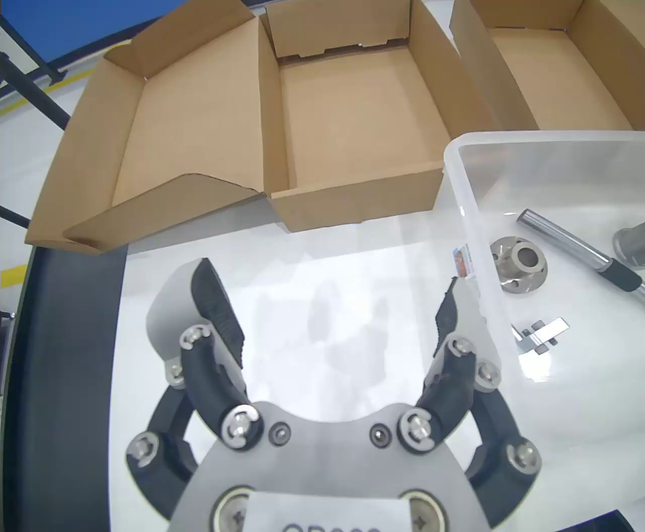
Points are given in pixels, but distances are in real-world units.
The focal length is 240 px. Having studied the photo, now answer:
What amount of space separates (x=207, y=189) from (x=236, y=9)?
0.292 meters

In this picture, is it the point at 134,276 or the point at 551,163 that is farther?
the point at 134,276

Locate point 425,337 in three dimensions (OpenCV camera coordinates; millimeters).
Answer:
(95, 60, 211)

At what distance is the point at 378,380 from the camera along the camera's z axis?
20.5 centimetres

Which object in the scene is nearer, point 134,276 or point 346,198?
point 346,198

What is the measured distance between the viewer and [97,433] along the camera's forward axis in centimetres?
22.3

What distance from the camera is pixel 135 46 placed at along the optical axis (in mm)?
298

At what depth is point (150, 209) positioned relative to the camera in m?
0.190

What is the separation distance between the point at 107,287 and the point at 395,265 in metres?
0.324

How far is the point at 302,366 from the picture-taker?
21.6cm

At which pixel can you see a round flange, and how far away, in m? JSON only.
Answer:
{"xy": [519, 262], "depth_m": 0.211}

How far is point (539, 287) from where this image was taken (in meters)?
0.216

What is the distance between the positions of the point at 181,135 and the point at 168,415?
0.946 feet

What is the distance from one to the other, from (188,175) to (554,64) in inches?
20.06

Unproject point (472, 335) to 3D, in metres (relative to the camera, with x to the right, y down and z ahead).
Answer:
(0.057, 0.025, 0.087)

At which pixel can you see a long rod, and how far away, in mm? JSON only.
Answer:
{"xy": [579, 249], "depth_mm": 217}

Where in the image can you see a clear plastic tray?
(466, 202)

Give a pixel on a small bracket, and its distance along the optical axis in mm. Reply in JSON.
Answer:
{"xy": [542, 334], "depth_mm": 192}

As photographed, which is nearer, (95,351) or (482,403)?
(482,403)

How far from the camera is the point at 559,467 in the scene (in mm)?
167

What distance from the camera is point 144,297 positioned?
0.259 metres
